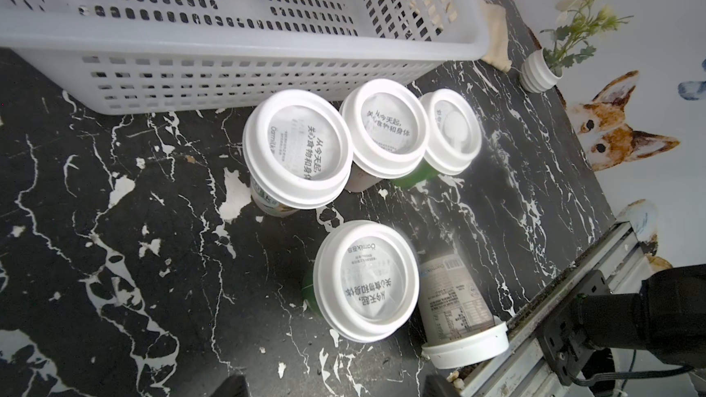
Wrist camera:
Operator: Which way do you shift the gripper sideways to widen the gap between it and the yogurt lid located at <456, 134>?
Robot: left
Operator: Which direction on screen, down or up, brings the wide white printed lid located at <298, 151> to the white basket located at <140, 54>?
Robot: up
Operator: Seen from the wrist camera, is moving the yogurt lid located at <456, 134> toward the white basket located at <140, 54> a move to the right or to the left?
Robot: left
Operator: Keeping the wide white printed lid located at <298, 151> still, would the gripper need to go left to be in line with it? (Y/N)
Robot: Y
